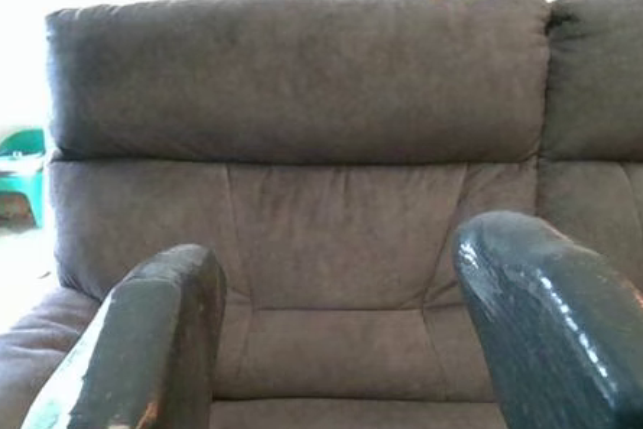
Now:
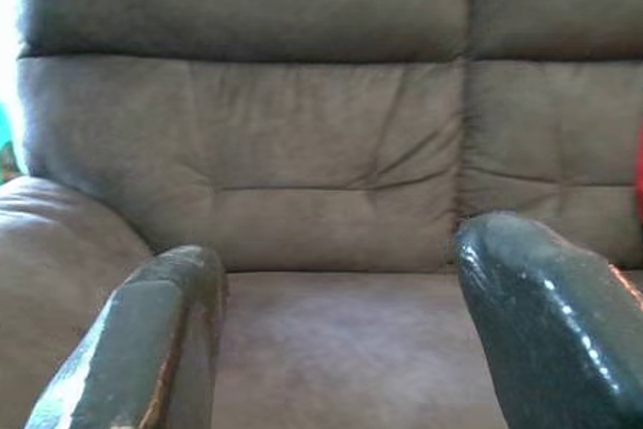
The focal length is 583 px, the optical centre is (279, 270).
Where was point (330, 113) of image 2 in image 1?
[382, 225]
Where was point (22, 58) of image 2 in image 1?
[54, 162]
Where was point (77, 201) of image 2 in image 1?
hidden
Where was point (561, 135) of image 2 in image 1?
out of view
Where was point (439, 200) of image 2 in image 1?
hidden
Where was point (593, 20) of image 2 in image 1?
out of view
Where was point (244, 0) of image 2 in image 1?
[288, 105]
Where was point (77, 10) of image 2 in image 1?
[109, 117]
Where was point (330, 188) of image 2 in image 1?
[381, 309]
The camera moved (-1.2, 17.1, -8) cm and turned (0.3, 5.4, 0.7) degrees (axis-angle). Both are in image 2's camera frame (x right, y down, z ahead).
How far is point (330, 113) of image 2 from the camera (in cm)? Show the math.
Same point in image 1: (382, 225)
Lens distortion: small
Without the rotation = (382, 225) rotated by (-0.3, -5.4, -0.7) degrees = (326, 228)
Shift in y = 228 - 113 = 115 px
Pixels from centre = 228 - 270 = -42 px
Depth = (focal length × move down - pixels from centre × move ahead) / shift = (583 × 17.1 - (-42) × (-8)) / 115 = (9969.3 - 336) / 115 = 9633.3 / 115 = 83.8 cm
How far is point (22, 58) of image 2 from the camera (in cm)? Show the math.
Same point in image 1: (54, 162)
Lens distortion: small
Without the rotation = (54, 162) rotated by (-0.3, -5.4, -0.7) degrees = (-13, 164)
Shift in y = 164 - 58 = 106 px
Pixels from centre = 164 - 270 = -106 px
Depth = (focal length × move down - pixels from centre × move ahead) / shift = (583 × 17.1 - (-106) × (-8)) / 106 = (9969.3 - 848) / 106 = 9121.3 / 106 = 86.0 cm
